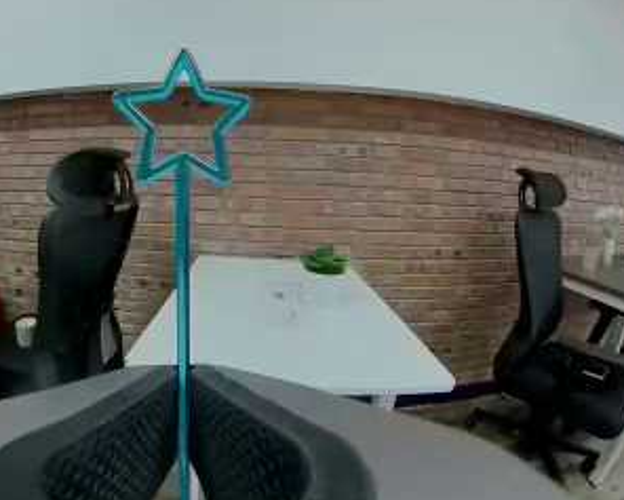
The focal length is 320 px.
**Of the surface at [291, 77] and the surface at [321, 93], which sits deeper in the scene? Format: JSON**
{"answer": "surface at [321, 93]"}

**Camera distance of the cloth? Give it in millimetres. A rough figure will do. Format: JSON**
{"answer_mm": null}

